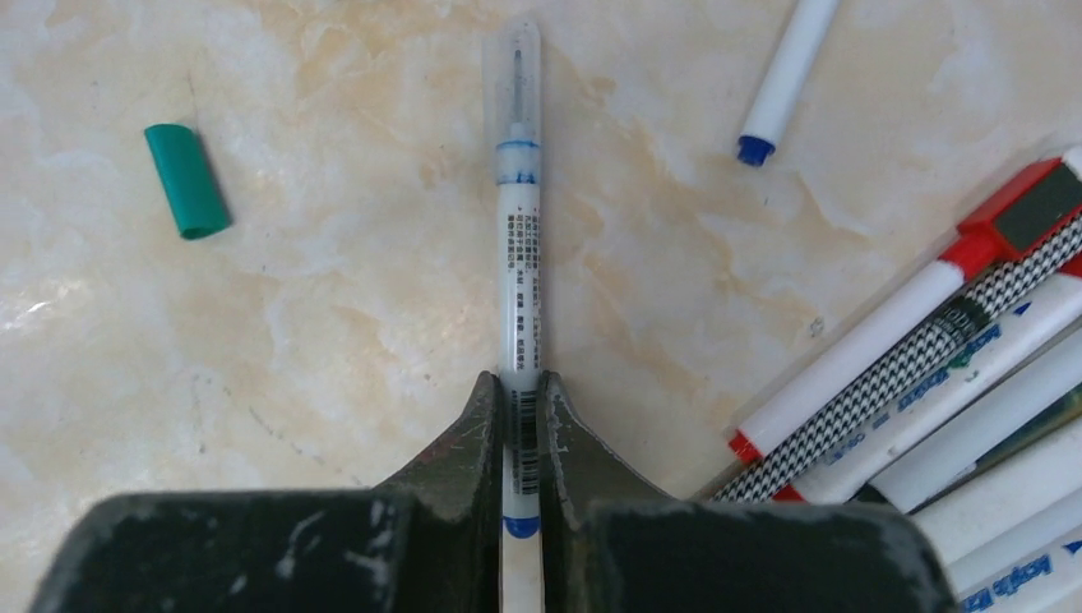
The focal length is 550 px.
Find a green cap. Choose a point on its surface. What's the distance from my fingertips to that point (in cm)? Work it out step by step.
Where the fingertips would meet: at (526, 386), depth ≈ 14.9 cm
Green cap: at (193, 197), depth ≈ 15.1 cm
Forward = object depth - fingertip depth = 15.1 - 14.9 = 0.2 cm
Right of the fingertips ≈ -9.2 cm
Down from the fingertips ≈ -5.2 cm
Distance = √(forward² + right² + down²) = √(0.2² + (-9.2)² + (-5.2)²) = 10.6 cm
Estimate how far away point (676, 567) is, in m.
0.03
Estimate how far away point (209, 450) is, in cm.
16.1
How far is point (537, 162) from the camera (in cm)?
14.5
